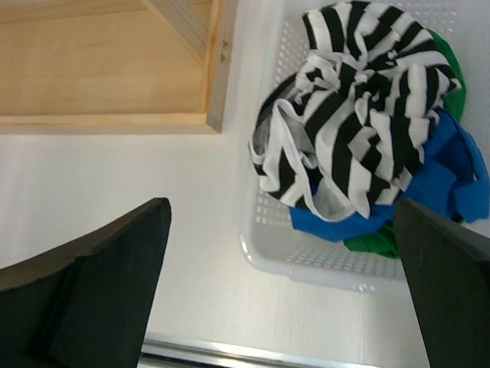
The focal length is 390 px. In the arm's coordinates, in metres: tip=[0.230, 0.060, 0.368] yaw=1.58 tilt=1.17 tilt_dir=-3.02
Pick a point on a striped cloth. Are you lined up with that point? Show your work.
Striped cloth: pixel (343, 129)
Going straight down, the gripper lands at: (357, 246)
Gap right in the picture ≈ 0.002 m
Gap up in the picture ≈ 0.105 m
Picture right, in the arm's axes = (cos(yaw), sin(yaw)) = (cos(1.58), sin(1.58)) = (-0.009, 1.000)
Picture up, in the arm's axes = (-sin(yaw), cos(yaw)) = (-1.000, -0.009)
Move = gap right · picture right + gap up · picture up = 0.002 · (-0.009, 1.000) + 0.105 · (-1.000, -0.009) = (-0.105, 0.001) m
Goal = tip + move = (0.230, 0.060) + (-0.105, 0.001) = (0.125, 0.061) m
Length of the move = √((-0.105)² + 0.001²) = 0.105 m
Lined up (within 0.02 m)? 0.105 ≥ 0.02, so no
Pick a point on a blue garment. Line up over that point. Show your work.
Blue garment: pixel (452, 185)
Going straight down, the gripper lands at: (357, 246)
Gap right in the picture ≈ 0.099 m
Gap up in the picture ≈ 0.051 m
Picture right, in the arm's axes = (cos(yaw), sin(yaw)) = (cos(1.58), sin(1.58)) = (-0.009, 1.000)
Picture up, in the arm's axes = (-sin(yaw), cos(yaw)) = (-1.000, -0.009)
Move = gap right · picture right + gap up · picture up = 0.099 · (-0.009, 1.000) + 0.051 · (-1.000, -0.009) = (-0.052, 0.099) m
Goal = tip + move = (0.230, 0.060) + (-0.052, 0.099) = (0.178, 0.159) m
Length of the move = √((-0.052)² + 0.099²) = 0.112 m
Lined up before moving (within 0.02 m)? 0.112 ≥ 0.02, so no
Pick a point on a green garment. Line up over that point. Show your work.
Green garment: pixel (380, 242)
Going straight down, the gripper lands at: (357, 246)
Gap right in the picture ≈ 0.026 m
Gap up in the picture ≈ 0.004 m
Picture right, in the arm's axes = (cos(yaw), sin(yaw)) = (cos(1.58), sin(1.58)) = (-0.009, 1.000)
Picture up, in the arm's axes = (-sin(yaw), cos(yaw)) = (-1.000, -0.009)
Move = gap right · picture right + gap up · picture up = 0.026 · (-0.009, 1.000) + 0.004 · (-1.000, -0.009) = (-0.004, 0.026) m
Goal = tip + move = (0.230, 0.060) + (-0.004, 0.026) = (0.226, 0.086) m
Length of the move = √((-0.004)² + 0.026²) = 0.026 m
Lined up before moving (within 0.02 m)? 0.026 ≥ 0.02, so no
